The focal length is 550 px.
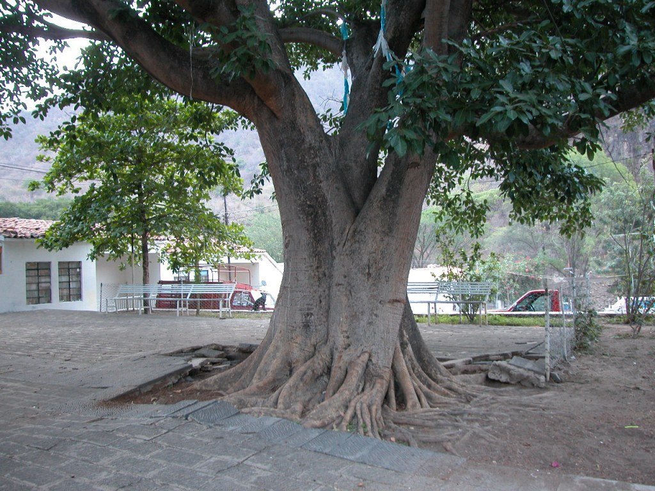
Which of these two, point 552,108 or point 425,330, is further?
point 425,330

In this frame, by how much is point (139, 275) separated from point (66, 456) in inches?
966

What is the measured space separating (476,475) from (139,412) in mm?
2997

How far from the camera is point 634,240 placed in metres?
14.0

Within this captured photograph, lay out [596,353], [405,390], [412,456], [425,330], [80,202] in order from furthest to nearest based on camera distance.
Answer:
[80,202] → [425,330] → [596,353] → [405,390] → [412,456]

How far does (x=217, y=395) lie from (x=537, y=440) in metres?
3.11

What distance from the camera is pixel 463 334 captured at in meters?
10.7

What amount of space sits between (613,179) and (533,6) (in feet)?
81.3

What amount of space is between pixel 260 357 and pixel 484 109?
342 centimetres

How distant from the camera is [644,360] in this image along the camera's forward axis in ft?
25.4

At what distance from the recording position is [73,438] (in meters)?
4.29

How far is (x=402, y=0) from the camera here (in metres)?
6.29

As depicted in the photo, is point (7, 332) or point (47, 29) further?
point (7, 332)

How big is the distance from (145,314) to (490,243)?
1094 inches

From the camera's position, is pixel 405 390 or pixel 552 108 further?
pixel 405 390

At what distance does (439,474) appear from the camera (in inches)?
141

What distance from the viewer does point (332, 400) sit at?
4848 mm

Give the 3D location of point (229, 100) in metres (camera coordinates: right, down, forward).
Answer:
(-1.04, -1.53, 5.81)

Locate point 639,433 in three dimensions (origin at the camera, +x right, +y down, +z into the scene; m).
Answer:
(2.63, 1.59, 4.63)

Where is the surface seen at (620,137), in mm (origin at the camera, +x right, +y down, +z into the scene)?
(18556, -6860, 34781)

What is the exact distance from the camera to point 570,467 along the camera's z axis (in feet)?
13.0

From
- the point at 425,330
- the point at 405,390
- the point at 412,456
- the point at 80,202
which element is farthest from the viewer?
the point at 80,202

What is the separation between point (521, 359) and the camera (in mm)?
6930
